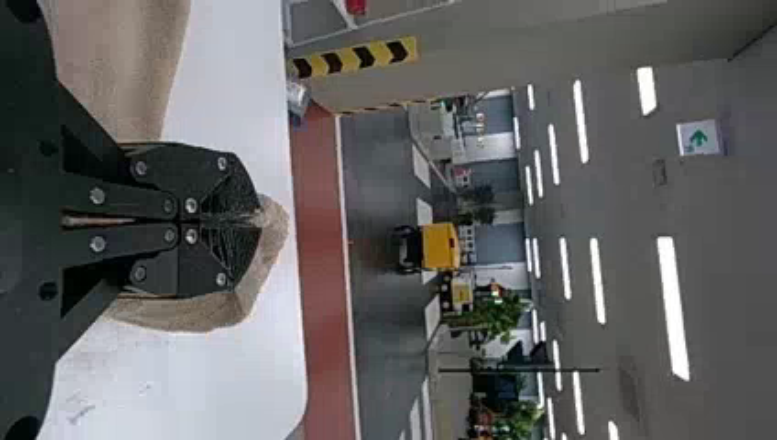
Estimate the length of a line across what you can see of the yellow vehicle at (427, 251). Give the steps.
Actual size ~ 50.2 cm
Edges: (426, 226), (428, 268)
Size in the image = sqrt((428 - 426)**2 + (268 - 226)**2) = 42 px
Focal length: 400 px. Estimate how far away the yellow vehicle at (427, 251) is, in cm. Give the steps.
Distance from the camera = focal length * actual size / size in the image = 400 * 50.2 / 42 = 478.1 cm
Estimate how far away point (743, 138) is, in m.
2.438
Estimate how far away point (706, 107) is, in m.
2.790
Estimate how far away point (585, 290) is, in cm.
667.4
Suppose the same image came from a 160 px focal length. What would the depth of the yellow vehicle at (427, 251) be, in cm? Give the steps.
Distance from the camera = focal length * actual size / size in the image = 160 * 50.2 / 42 = 191.2 cm
